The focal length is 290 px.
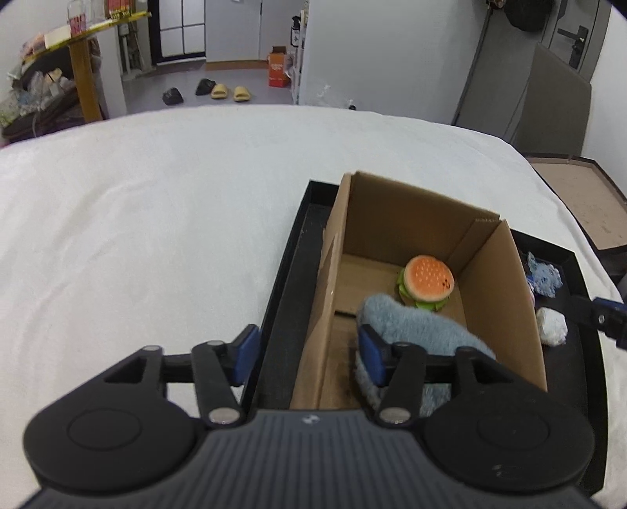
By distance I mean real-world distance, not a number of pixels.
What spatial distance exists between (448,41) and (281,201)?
1508mm

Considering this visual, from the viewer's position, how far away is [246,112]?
20.01 inches

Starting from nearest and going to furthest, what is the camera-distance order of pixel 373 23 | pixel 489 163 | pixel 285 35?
1. pixel 489 163
2. pixel 373 23
3. pixel 285 35

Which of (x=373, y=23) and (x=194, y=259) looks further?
(x=373, y=23)

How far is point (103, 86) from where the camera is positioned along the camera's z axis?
40.53 inches

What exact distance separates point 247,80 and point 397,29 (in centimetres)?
121.3

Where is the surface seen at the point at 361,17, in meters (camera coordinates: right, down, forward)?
(0.249, -1.190, 1.035)

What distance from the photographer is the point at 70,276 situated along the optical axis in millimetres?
245

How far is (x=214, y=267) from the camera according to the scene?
0.902 feet

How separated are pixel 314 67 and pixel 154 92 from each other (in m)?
1.319

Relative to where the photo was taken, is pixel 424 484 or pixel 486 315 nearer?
pixel 424 484

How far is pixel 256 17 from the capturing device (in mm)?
1716

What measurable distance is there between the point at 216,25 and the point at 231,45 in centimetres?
24.7

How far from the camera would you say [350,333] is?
0.232 m

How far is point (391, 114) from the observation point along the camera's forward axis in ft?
4.763

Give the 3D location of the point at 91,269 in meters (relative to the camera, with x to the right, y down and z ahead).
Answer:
(-0.242, 0.010, 0.255)

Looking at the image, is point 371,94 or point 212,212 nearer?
point 212,212

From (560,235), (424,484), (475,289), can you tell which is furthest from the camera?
(560,235)

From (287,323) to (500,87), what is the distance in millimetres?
1517

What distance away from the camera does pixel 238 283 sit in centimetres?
26.7

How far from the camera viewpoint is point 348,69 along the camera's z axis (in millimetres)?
1262

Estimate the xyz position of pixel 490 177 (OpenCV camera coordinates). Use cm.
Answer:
(34.1, -15.9, 45.8)

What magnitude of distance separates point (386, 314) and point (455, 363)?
0.098 meters
